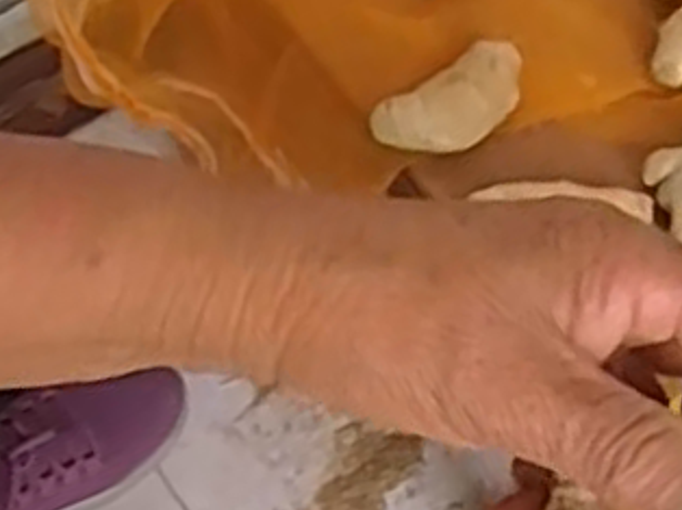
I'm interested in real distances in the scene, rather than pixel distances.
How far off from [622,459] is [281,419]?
0.642 metres

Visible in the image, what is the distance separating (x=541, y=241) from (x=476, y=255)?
0.58 inches

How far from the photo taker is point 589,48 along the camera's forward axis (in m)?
0.513

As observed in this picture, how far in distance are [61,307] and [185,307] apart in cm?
3.0

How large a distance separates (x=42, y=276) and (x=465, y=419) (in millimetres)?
98

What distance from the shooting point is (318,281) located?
280mm

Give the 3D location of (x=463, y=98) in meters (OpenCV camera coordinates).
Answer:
(0.044, -0.056, 0.478)

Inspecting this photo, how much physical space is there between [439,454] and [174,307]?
0.622 m

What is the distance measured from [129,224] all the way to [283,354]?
0.045 meters

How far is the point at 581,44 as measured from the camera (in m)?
0.514

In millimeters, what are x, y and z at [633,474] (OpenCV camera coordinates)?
(60, 45, 275)

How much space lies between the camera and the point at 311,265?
28.1 cm

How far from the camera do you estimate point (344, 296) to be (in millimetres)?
279

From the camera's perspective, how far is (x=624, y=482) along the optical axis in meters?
0.276

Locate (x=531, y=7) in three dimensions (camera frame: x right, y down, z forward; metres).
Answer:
(0.073, -0.096, 0.518)

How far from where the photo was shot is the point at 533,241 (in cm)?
28.4

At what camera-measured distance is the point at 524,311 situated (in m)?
0.279

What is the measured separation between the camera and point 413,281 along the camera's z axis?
0.915 ft
